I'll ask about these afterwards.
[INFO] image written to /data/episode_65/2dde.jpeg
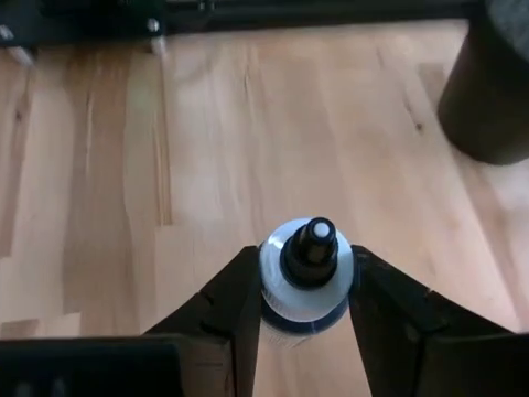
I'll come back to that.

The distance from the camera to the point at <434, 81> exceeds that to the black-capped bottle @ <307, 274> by 21cm.
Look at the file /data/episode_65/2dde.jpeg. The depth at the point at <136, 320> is 21cm.
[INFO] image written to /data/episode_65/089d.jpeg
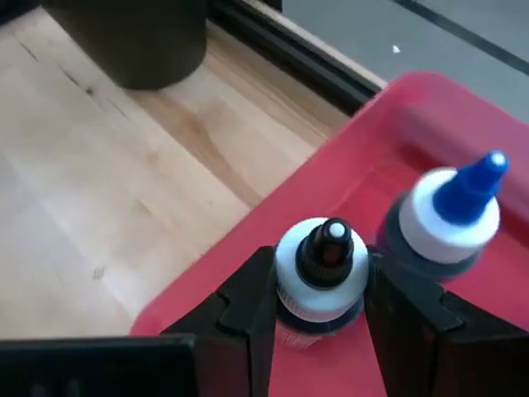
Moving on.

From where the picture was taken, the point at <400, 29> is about 148cm away.
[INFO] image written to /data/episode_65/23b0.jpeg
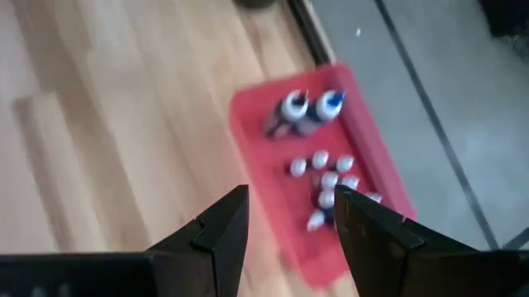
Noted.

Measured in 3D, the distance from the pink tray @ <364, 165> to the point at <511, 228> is 192cm.
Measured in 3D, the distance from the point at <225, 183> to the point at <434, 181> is 158cm.
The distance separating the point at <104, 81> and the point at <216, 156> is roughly 17cm.
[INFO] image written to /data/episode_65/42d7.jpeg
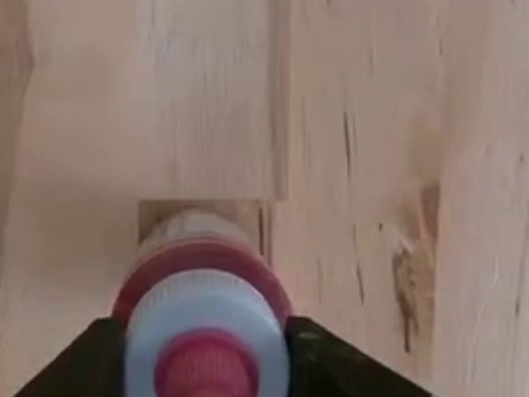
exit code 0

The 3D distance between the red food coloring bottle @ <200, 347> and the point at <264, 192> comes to 10cm.
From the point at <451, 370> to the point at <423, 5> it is 10cm.
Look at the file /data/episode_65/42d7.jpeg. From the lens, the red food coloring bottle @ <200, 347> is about 9cm away.
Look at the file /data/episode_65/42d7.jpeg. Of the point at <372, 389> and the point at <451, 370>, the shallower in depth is the point at <372, 389>.
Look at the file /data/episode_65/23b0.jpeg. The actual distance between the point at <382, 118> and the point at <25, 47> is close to 155cm.
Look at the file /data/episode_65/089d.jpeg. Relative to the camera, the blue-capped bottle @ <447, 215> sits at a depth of 10cm.
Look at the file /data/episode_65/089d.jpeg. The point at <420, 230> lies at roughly 11cm from the camera.
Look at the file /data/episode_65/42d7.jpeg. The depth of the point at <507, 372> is 20cm.
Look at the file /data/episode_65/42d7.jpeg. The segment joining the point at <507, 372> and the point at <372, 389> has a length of 14cm.
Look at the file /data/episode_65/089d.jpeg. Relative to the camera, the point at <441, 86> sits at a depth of 17cm.
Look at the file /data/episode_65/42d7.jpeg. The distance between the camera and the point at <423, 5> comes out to 19cm.
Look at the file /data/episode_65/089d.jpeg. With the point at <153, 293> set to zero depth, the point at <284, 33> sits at 6cm.
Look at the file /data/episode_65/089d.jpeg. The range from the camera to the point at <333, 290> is 9cm.
